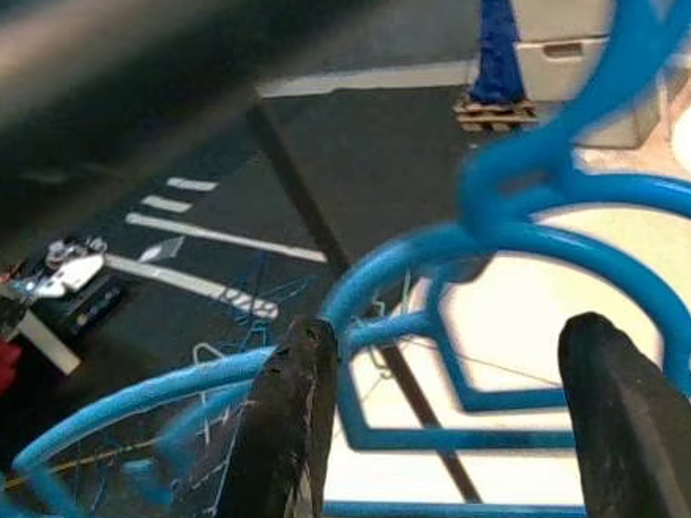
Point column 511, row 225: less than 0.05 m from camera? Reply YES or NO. NO
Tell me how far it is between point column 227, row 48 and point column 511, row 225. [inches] 2.2
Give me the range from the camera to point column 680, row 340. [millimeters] 116
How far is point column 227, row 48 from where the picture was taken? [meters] 0.079
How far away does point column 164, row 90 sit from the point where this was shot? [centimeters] 7.5
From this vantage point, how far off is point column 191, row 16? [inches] 3.0
